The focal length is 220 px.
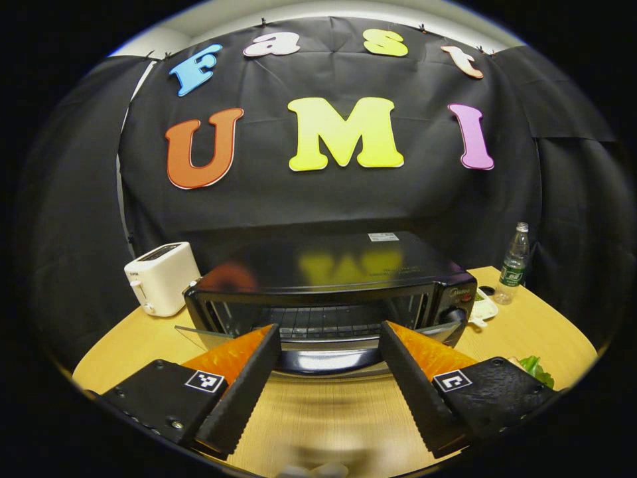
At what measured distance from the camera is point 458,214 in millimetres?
597

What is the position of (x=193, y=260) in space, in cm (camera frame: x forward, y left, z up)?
(56.6, 38.4, -7.1)

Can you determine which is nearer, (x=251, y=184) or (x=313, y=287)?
(x=313, y=287)

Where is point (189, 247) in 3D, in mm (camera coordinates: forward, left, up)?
(554, 390, -27)

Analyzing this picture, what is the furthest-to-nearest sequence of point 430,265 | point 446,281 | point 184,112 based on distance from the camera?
1. point 184,112
2. point 430,265
3. point 446,281

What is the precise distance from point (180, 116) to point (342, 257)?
0.830 meters

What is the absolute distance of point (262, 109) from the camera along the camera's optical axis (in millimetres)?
556

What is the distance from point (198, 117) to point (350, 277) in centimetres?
78.9

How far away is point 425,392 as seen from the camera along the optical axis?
0.056 m

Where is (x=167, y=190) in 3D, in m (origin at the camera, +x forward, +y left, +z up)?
(0.595, 0.538, 0.196)

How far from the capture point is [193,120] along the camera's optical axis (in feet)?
1.799

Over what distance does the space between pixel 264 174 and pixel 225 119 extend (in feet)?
0.939

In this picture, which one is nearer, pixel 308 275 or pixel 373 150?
pixel 308 275

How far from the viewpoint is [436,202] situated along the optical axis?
1.935 ft

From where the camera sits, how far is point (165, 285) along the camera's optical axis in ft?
1.332

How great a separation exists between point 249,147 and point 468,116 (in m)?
0.782

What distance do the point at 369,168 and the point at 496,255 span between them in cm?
65.6

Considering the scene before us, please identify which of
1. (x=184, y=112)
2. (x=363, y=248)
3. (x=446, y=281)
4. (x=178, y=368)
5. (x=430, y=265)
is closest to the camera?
(x=178, y=368)

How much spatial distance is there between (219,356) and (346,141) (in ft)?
2.131

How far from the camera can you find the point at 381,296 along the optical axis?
7.27 inches

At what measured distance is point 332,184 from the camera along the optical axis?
597 mm

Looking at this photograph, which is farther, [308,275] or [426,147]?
[426,147]

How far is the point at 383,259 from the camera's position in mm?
249
